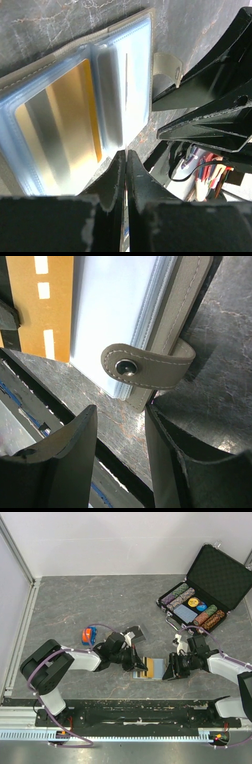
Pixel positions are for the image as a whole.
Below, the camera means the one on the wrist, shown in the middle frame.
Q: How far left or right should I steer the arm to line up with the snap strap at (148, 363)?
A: That's 12 mm to the right.
